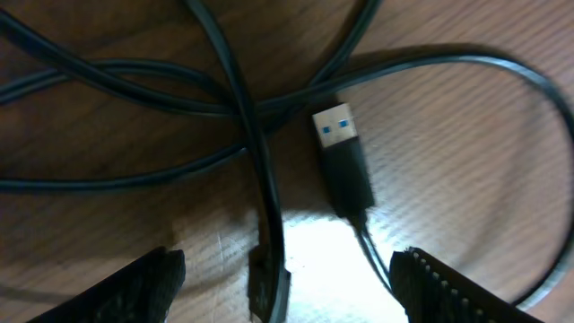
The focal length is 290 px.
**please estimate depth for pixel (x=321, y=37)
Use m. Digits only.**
0.091

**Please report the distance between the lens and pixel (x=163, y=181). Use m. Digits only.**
0.094

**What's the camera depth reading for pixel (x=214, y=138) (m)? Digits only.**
0.094

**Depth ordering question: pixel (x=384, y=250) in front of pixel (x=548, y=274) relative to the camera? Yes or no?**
yes

